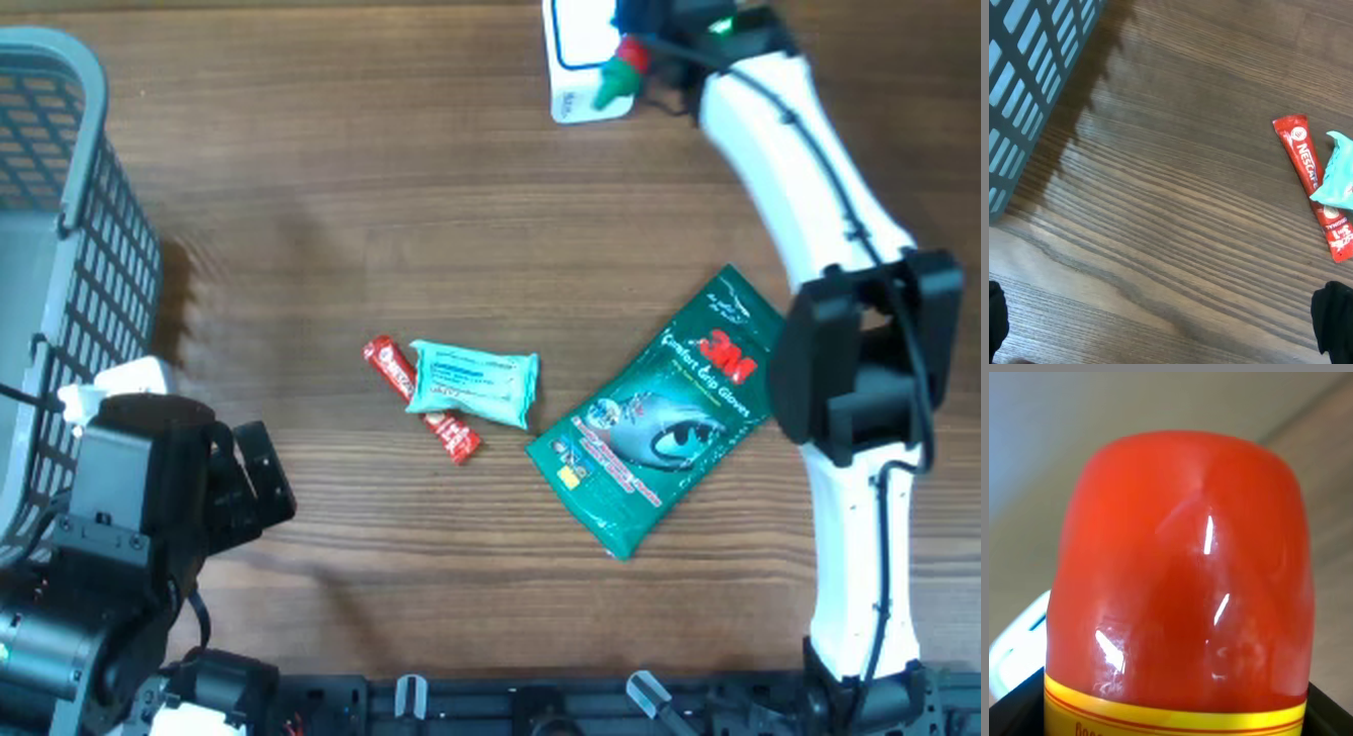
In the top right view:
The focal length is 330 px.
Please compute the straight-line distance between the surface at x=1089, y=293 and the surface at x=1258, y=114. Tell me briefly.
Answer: I'd say 24.6cm.
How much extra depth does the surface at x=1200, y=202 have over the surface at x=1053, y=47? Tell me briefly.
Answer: Around 7.5cm deeper.
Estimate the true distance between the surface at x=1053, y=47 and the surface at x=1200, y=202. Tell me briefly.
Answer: ~18.9cm
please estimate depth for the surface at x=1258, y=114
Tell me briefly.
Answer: That's 34.5cm.
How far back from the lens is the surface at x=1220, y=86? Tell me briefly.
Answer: It's 34.7cm away.
